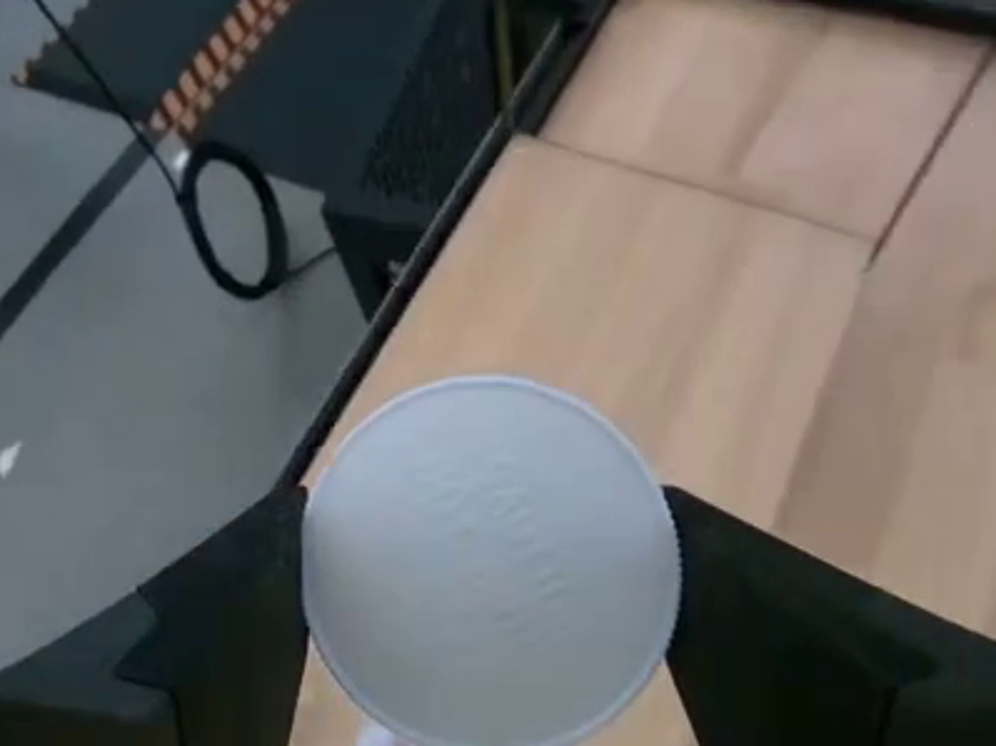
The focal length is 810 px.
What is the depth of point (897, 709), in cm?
6.0
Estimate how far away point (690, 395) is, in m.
0.36
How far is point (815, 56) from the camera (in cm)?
49.1
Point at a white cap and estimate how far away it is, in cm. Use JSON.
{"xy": [490, 535], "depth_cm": 9.0}
